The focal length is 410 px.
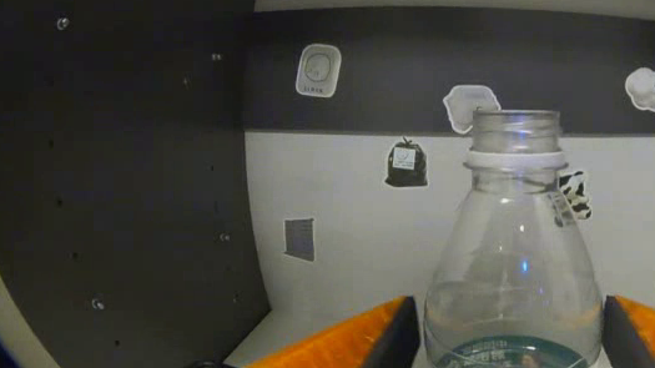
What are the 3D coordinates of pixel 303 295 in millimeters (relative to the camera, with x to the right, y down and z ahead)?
(-31, 121, 383)

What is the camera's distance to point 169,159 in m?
0.262

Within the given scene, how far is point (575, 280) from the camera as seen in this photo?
109mm

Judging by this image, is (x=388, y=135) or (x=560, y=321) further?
(x=388, y=135)

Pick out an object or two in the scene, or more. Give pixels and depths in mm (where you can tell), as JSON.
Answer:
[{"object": "cabinet", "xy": [126, 84]}, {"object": "bottle", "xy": [513, 346], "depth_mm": 110}]

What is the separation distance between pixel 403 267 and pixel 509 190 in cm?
24.4

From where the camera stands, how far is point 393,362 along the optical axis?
0.434 ft

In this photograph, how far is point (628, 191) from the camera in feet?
0.862

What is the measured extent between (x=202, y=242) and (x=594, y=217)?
32.0 centimetres

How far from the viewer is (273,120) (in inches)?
13.65

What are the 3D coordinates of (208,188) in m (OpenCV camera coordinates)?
(-0.097, 0.007, 0.313)

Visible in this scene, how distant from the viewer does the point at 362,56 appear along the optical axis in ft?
1.020

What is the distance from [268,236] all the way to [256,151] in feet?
0.287

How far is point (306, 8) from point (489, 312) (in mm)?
307

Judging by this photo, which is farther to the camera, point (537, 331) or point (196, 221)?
point (196, 221)

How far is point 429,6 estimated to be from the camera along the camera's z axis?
11.24 inches

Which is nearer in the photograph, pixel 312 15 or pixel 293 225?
pixel 312 15

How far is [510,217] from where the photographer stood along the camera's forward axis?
0.366 feet
